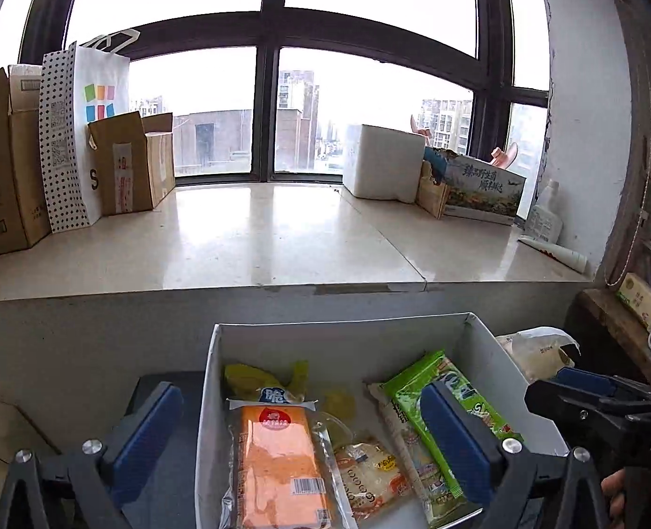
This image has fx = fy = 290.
Q: Which is the more distant of the orange pack near (281, 478) and the surface at (273, 306)?
1: the surface at (273, 306)
2: the orange pack near (281, 478)
A: 1
Q: Distance of the white box near (210, 397) from the lens?
1: 0.124 m
2: 0.186 m
A: 2
Q: I'm trying to figure out if the surface at (100, 427) or the surface at (114, 341) is closer to the camera. Which?
1: the surface at (100, 427)
2: the surface at (114, 341)
A: 2
